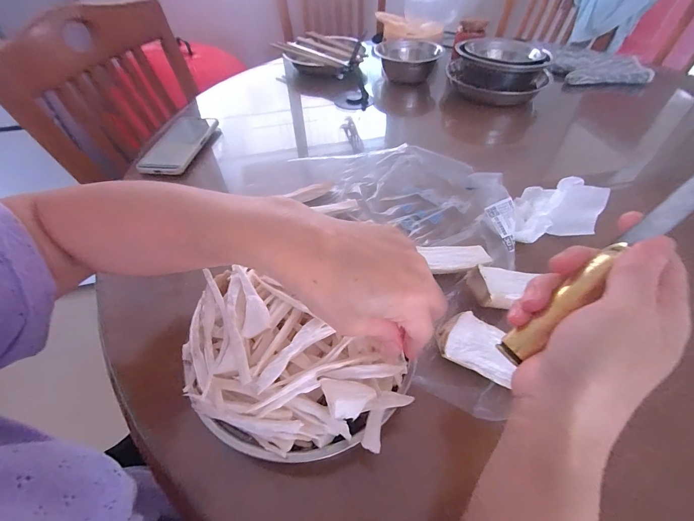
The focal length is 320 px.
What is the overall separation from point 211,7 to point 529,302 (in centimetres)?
152.8

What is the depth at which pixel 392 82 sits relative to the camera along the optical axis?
72.4 centimetres

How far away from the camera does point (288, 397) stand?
236mm

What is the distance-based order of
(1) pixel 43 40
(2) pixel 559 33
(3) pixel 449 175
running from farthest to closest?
(2) pixel 559 33, (1) pixel 43 40, (3) pixel 449 175

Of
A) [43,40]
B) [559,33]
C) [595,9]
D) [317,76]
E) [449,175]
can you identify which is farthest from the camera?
[559,33]

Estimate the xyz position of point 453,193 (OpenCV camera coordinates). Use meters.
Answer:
(0.151, -0.096, 0.459)

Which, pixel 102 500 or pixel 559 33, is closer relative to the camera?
pixel 102 500

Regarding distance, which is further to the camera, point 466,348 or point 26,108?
point 26,108

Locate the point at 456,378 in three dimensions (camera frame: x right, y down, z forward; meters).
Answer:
(0.101, 0.108, 0.297)

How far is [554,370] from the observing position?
0.165 m

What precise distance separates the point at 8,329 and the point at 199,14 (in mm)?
1434

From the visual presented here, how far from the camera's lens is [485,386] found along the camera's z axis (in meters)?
0.288

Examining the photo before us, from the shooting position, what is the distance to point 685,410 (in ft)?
1.089

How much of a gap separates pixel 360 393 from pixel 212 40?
4.957ft

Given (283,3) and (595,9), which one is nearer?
(595,9)

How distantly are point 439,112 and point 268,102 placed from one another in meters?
0.423

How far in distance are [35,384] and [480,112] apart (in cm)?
89.8

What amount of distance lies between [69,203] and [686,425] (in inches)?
22.88

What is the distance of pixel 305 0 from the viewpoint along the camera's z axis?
1167mm

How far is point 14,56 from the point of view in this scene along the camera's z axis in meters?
0.520

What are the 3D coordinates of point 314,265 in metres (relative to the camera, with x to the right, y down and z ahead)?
(-0.018, 0.003, 0.179)

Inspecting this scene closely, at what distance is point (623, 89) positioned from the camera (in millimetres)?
696

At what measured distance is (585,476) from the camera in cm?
15.0
